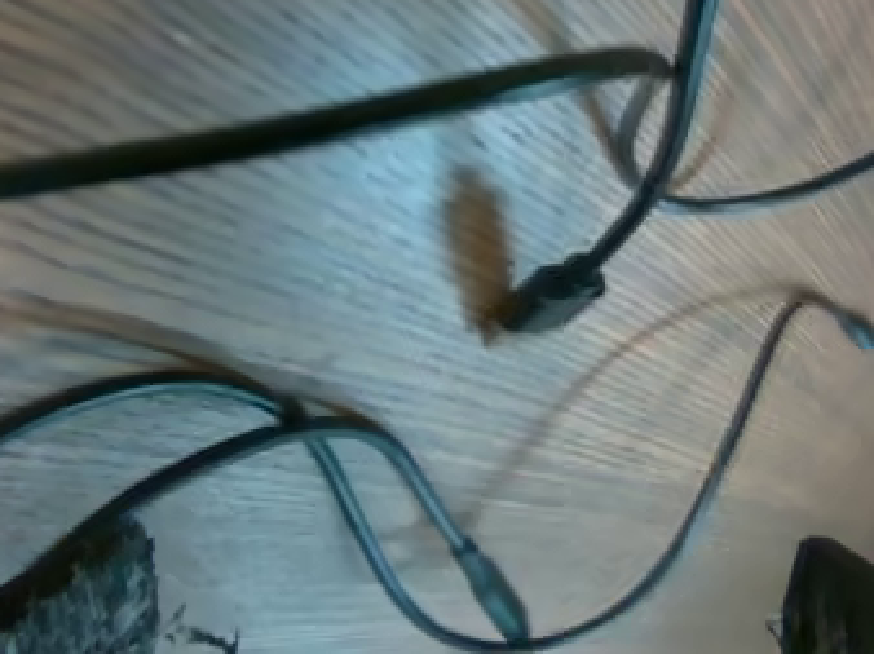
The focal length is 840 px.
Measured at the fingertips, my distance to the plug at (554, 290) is 8.3 cm.
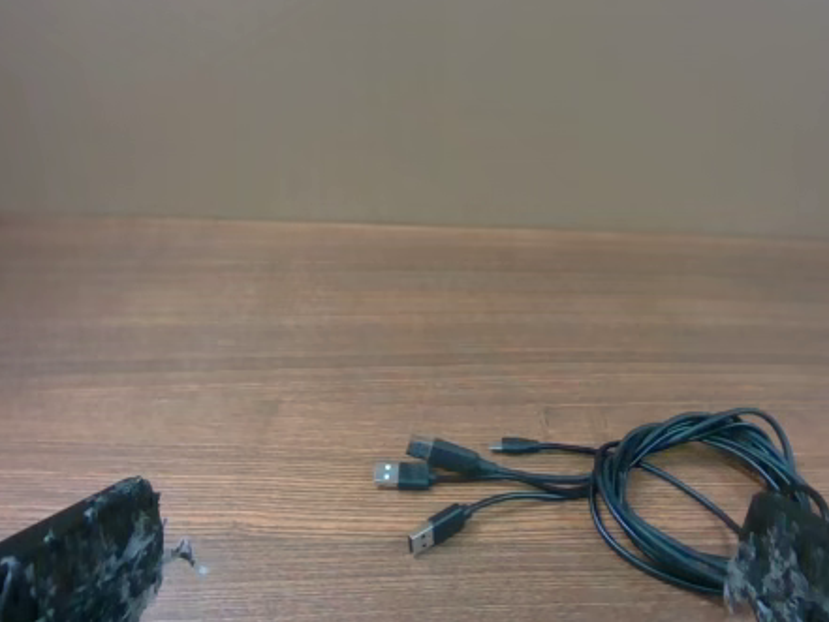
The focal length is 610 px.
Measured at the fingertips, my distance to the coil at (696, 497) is 27.1 cm.
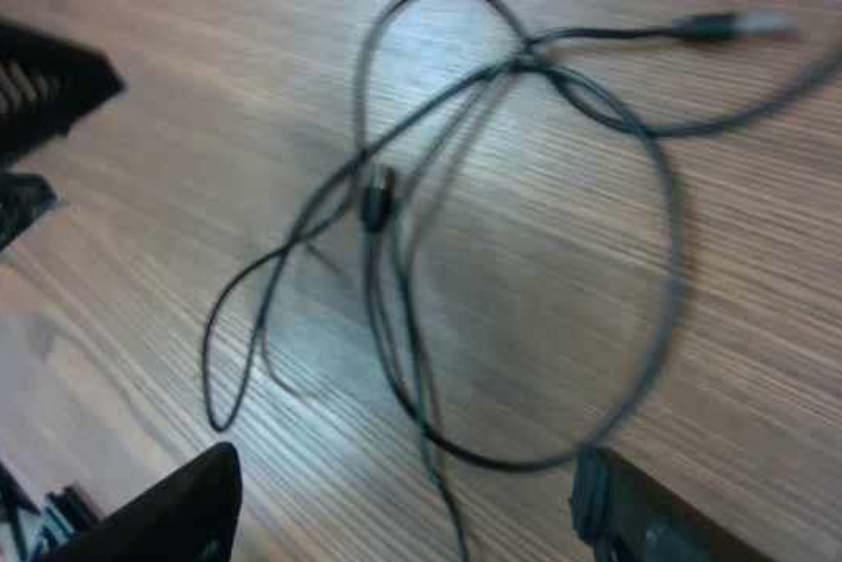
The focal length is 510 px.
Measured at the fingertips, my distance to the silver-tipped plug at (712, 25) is 18.5 cm.
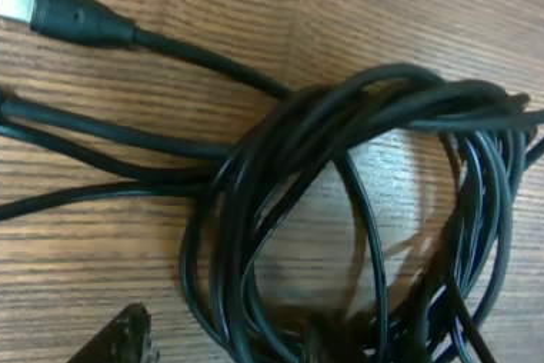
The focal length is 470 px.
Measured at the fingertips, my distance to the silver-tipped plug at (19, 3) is 8.1 cm.
